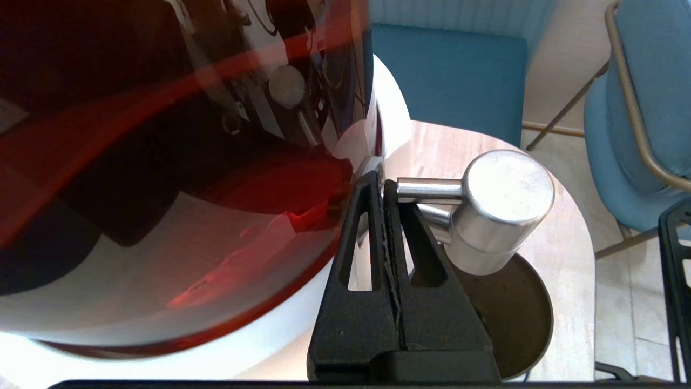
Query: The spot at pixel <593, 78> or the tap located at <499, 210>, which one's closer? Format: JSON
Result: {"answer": "tap located at <499, 210>"}
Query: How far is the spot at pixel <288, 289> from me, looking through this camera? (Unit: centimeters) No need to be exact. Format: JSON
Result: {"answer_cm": 12}
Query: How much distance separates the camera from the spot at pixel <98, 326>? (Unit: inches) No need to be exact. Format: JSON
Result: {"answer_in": 4}
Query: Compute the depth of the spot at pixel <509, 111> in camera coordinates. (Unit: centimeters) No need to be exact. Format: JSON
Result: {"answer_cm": 88}
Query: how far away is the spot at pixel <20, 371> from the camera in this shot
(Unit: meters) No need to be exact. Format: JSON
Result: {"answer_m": 0.12}
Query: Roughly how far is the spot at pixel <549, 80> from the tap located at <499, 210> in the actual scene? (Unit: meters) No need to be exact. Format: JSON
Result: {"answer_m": 1.24}
